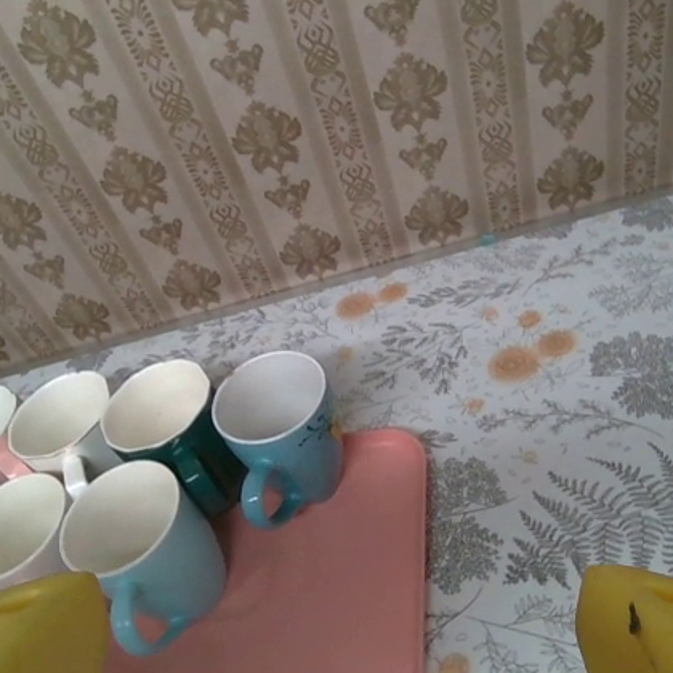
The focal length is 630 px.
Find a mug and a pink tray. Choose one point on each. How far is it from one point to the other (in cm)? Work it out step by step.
Mug: pixel (133, 532), depth ≈ 41.1 cm
Pink tray: pixel (308, 652), depth ≈ 40.3 cm
Offset in the image plane ≈ 13.8 cm
Depth offset = 41.1 − 40.3 = 0.8 cm
Straight-line distance = √(offset in the image plane² + depth offset²) = √(13.8² + 0.8²) = 13.8 cm
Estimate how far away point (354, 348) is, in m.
0.595
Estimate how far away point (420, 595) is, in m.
0.404
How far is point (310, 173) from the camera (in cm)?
62.8
